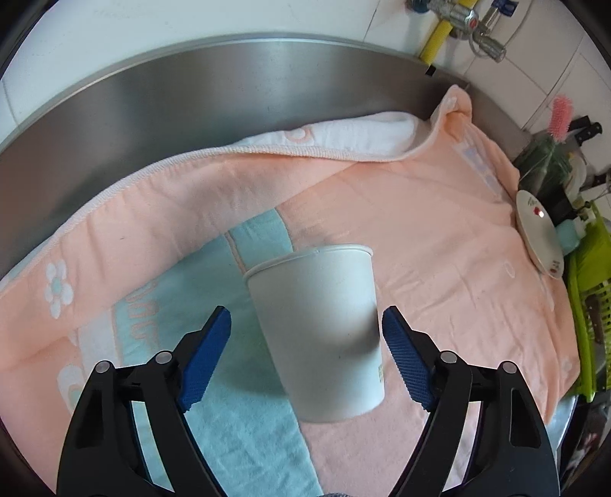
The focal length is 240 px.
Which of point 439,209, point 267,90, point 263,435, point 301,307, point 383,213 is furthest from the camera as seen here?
point 439,209

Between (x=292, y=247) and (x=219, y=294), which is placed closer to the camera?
(x=219, y=294)

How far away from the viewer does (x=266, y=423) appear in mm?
117

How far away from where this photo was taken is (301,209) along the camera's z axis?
0.195 meters

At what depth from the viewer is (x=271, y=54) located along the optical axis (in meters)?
0.130

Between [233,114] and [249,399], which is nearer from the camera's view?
[249,399]

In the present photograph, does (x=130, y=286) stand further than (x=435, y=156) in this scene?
No

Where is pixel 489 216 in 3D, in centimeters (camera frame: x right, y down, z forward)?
(26.2, -4.5, 26.2)

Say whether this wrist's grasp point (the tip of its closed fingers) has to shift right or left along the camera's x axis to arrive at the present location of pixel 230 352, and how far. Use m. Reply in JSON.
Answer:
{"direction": "left", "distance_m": 0.049}

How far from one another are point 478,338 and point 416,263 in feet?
0.349

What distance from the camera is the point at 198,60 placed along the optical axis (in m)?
0.105

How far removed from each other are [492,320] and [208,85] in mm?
338

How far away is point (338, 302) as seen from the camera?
96 millimetres

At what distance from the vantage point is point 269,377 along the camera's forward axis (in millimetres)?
132

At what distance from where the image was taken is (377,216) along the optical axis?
208 mm

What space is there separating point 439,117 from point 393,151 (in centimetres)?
12.2

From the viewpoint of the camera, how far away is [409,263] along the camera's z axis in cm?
19.5

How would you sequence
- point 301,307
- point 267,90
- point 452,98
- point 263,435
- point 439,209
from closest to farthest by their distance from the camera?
point 301,307 < point 263,435 < point 267,90 < point 439,209 < point 452,98

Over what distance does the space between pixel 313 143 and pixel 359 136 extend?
0.054 meters

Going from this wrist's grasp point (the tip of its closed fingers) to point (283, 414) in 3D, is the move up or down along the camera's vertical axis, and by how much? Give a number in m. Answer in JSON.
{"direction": "down", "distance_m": 0.073}

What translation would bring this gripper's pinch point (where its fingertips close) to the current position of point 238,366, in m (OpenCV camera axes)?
(-0.043, 0.041, 0.001)

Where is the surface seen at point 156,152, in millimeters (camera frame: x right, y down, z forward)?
(-113, -71, 140)

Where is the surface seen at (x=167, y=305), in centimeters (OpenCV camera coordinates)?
(-9.5, 4.0, 13.7)

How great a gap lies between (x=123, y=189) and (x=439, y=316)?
27.4 cm

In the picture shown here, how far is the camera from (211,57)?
108mm

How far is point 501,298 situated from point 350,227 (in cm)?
20.9

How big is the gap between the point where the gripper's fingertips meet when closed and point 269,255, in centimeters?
5.7
